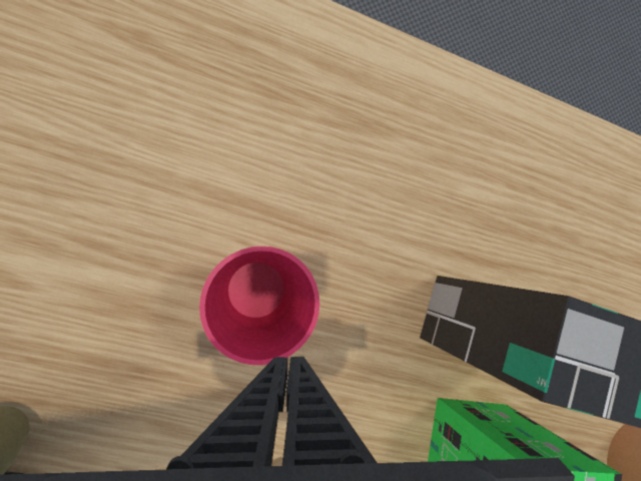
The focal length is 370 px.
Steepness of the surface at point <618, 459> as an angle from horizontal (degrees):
87 degrees
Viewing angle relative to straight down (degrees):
12 degrees
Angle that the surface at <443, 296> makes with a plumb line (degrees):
0 degrees
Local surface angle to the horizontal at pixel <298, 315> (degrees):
82 degrees
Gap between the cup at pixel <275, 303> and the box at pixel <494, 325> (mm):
116 mm
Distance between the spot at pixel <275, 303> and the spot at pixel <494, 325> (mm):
161 mm
